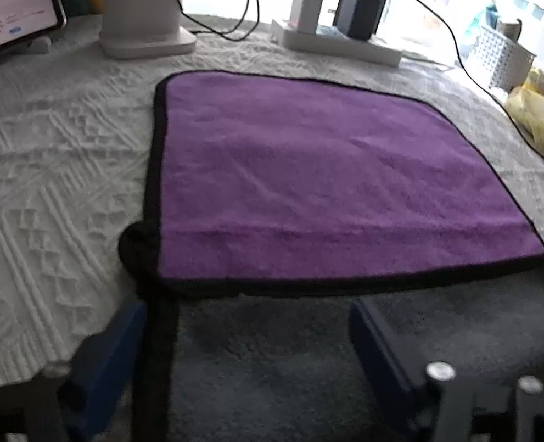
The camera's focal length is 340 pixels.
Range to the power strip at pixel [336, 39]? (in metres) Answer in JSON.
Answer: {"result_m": 0.393}
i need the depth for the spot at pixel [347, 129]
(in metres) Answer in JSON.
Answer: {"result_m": 0.254}
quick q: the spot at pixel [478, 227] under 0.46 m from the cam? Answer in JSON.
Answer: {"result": true}
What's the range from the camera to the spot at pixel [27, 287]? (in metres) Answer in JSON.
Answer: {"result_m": 0.116}
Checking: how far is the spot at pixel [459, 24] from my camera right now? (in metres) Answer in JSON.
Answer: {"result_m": 0.624}
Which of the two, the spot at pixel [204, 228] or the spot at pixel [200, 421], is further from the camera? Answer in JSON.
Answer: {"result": "spot at pixel [204, 228]"}
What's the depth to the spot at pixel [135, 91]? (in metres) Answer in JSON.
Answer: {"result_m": 0.241}
